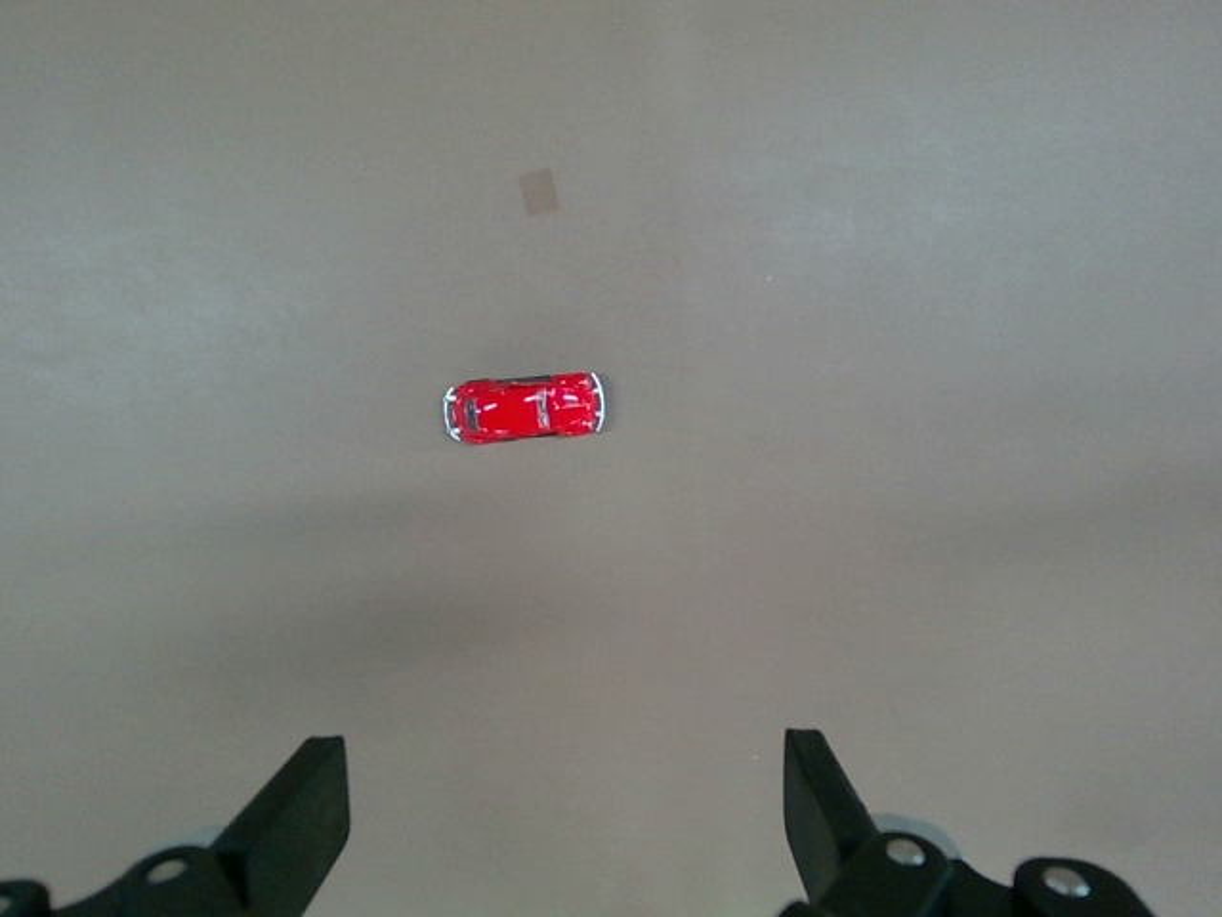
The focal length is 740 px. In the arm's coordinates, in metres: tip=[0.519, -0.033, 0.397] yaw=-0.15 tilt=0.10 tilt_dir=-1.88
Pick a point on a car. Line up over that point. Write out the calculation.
Car: at (485, 411)
Where the gripper would land: (611, 449)
Error right in the image ≈ -0.087 m
Error up in the image ≈ 0.034 m
Image right, in the arm's axes = (cos(yaw), sin(yaw)) = (cos(-0.15), sin(-0.15)) = (0.989, -0.149)
Image up, in the arm's axes = (-sin(yaw), cos(yaw)) = (0.149, 0.989)
Move = error right × image right + error up × image up = -0.087 × (0.989, -0.149) + 0.034 × (0.149, 0.989) = (-0.081, 0.047) m
Goal = tip + move = (0.519, -0.033) + (-0.081, 0.047) = (0.438, 0.014) m
Distance to move = √((-0.081)² + 0.047²) = 0.094 m
Lined up already (within 0.02 m)? 0.094 ≥ 0.02, so no
